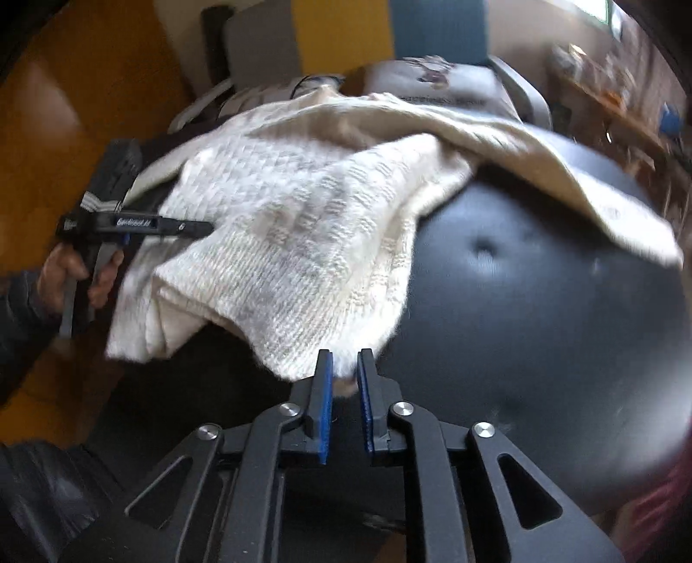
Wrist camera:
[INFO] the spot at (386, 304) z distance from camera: 7.1 in
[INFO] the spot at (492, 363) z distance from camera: 7.0 in
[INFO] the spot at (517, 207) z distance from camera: 9.5 in
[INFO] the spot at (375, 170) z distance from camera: 8.1 in
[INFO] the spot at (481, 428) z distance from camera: 2.6 in
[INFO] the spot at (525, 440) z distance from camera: 5.5 in
